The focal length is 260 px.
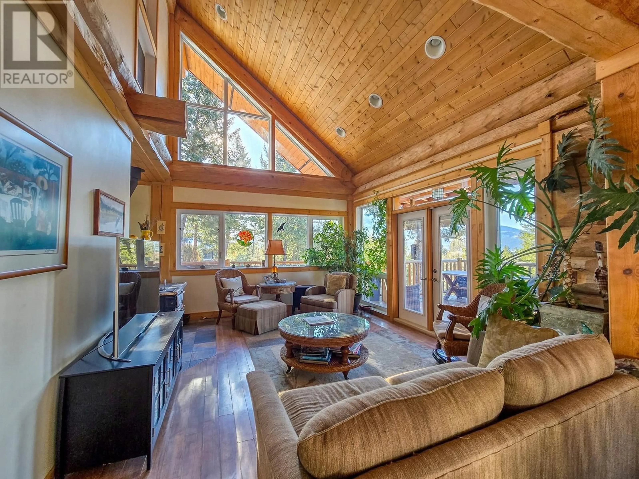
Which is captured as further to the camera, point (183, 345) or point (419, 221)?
point (419, 221)

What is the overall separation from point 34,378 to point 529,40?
14.0ft

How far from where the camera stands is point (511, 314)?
1741 mm

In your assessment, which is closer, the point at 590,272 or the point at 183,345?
the point at 590,272

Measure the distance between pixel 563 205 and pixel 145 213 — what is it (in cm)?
571

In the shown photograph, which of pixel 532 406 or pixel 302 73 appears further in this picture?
pixel 302 73

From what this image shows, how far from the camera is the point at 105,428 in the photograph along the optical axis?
60.4 inches

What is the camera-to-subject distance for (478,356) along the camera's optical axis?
199cm

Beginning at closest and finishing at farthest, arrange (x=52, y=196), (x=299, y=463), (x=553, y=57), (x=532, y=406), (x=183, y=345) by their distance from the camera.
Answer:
1. (x=299, y=463)
2. (x=532, y=406)
3. (x=52, y=196)
4. (x=553, y=57)
5. (x=183, y=345)

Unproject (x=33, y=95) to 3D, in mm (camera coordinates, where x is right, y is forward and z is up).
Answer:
(-1450, 1317, 730)

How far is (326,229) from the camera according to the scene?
18.1 ft

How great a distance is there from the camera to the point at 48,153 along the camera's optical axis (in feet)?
4.61

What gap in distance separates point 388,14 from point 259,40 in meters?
2.40

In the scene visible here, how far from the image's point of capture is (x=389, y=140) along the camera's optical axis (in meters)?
4.33

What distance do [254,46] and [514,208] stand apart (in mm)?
4704

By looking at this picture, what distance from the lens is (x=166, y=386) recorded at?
6.79ft

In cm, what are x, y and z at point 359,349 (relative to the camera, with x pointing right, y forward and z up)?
(42, 274, -116)

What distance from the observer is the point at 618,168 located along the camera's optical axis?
1.50 metres

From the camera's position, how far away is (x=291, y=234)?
222 inches

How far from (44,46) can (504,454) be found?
271cm

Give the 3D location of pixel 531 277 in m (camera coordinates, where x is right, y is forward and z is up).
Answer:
(1.98, 2.43, -0.35)

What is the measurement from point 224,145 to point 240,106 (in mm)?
930

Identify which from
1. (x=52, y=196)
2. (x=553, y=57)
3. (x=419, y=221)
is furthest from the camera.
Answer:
(x=419, y=221)
